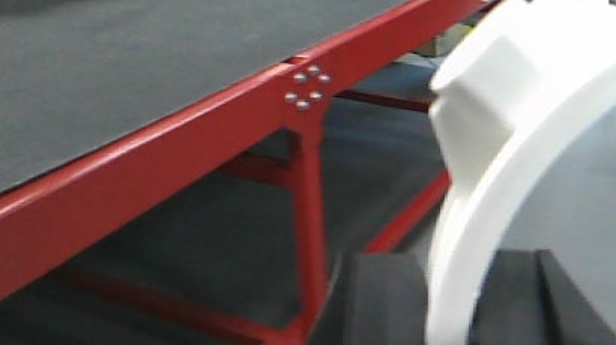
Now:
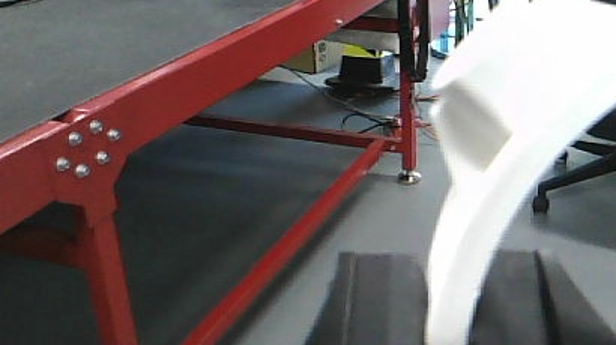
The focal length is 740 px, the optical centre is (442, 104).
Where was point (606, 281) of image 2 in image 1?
out of view
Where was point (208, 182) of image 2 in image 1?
[346, 145]
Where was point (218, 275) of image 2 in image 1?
[362, 223]
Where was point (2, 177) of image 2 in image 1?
[250, 104]
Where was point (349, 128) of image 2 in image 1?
hidden
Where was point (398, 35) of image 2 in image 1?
hidden
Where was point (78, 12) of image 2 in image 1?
out of view
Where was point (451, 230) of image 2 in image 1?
on the gripper
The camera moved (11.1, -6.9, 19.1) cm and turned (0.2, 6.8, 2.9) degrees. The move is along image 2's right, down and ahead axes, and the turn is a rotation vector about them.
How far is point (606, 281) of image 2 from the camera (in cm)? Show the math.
Match in image 1: out of view, so can't triangulate
Depth by eye ≈ 190.0 cm
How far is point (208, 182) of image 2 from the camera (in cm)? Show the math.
Match in image 1: (346, 145)
Lens distortion: small
Without the rotation = (346, 145) rotated by (-0.2, -6.8, -2.9) degrees = (257, 156)
Shift in x = 257 - 208 = 49 px
Pixels from centre = 257 - 442 = -185 px
Depth = (focal length × move right - pixels from centre × move ahead) / shift = (740 × 11.1 - (-185) × 19.1) / 49 = (8214 - (-3533.5)) / 49 = 11747.5 / 49 = 239.7 cm
